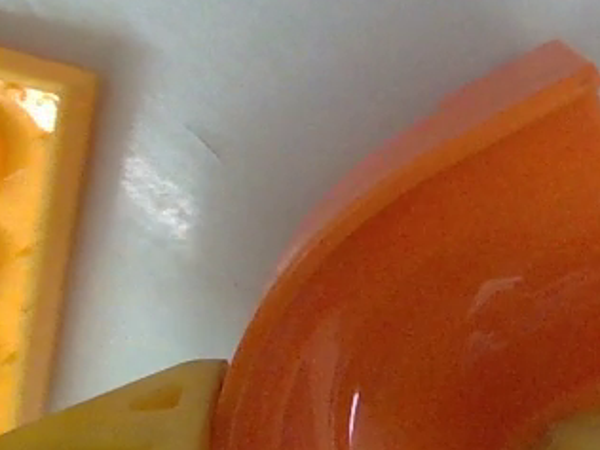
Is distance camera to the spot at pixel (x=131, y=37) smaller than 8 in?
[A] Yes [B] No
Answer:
A
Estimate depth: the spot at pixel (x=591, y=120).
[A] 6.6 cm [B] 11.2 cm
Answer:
A
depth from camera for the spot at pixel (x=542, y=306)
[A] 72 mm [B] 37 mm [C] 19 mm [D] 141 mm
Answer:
A
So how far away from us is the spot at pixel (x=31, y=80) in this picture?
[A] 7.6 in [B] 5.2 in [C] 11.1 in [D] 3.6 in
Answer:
D
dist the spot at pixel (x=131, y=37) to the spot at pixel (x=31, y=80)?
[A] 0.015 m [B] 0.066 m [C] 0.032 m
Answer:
A
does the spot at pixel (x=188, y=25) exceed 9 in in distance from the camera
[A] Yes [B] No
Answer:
B
